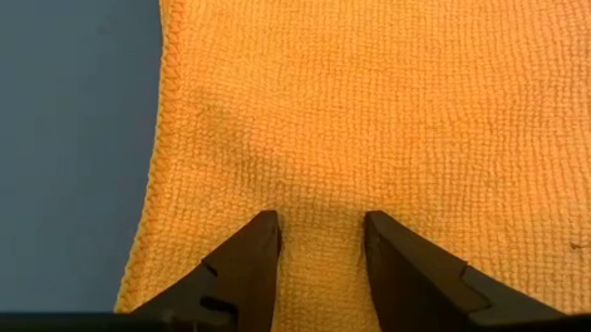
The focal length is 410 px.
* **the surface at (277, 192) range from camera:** 10.7cm
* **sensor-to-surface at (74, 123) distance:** 11.8cm
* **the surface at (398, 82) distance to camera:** 11.4cm
